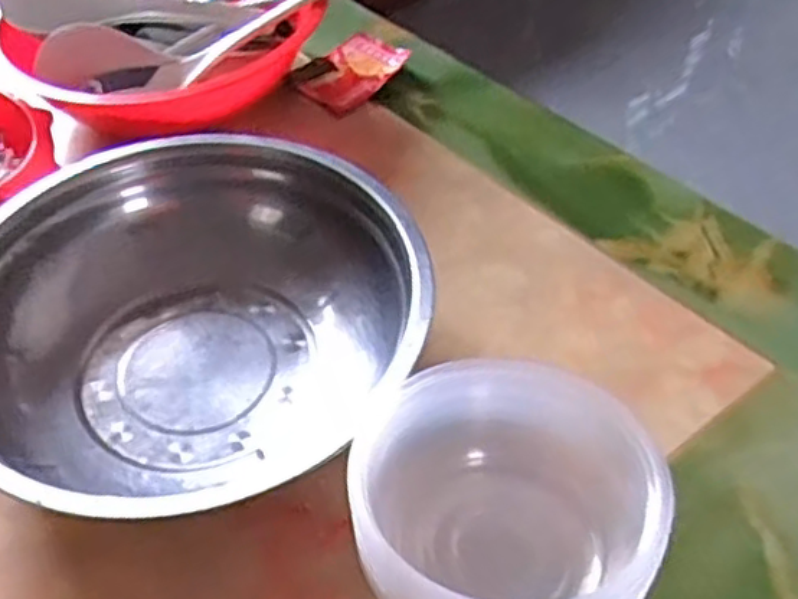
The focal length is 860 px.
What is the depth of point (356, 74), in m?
0.68
